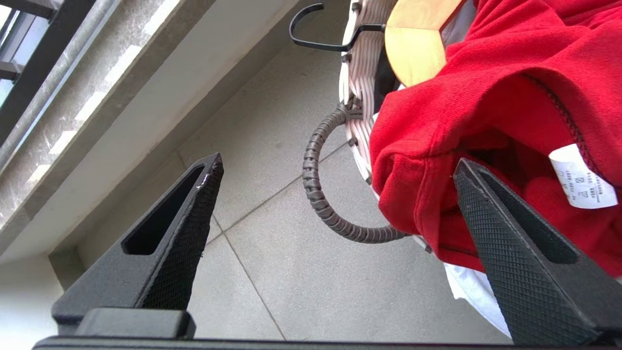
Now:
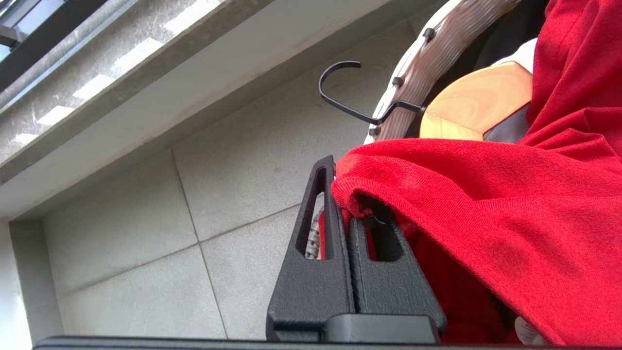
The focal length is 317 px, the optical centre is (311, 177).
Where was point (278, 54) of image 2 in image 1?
[252, 31]
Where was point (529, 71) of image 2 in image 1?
out of view
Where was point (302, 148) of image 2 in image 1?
[297, 120]
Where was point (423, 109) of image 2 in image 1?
[383, 25]
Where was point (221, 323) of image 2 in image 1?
[261, 300]
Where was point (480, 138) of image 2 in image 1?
[438, 34]
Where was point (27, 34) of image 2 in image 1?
[24, 64]
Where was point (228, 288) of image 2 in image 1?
[260, 267]
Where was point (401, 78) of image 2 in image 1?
[359, 3]
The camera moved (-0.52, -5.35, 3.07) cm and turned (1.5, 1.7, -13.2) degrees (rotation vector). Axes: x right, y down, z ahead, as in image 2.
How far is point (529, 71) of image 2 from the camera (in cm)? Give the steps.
Same point in image 1: out of view, so can't triangulate
Estimated depth ≈ 20.4 cm
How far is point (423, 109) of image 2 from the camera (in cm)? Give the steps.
Same point in image 1: (383, 25)
Lens distortion: small
With the camera's turn undone = (383, 25) rotated by (-1.5, -1.7, 13.2) degrees = (404, 55)
Disparity in y = 55 − 109 = -54 px
Pixels from centre = 55 − 177 = -122 px
Depth = (focal length × move down − pixels from centre × move ahead) ÷ disparity = (317 × (-5.35) − (-122) × 3.07) ÷ (-54) = (-1695.95 − (-374.54)) ÷ (-54) = -1321.41 ÷ (-54) = 24.5 cm
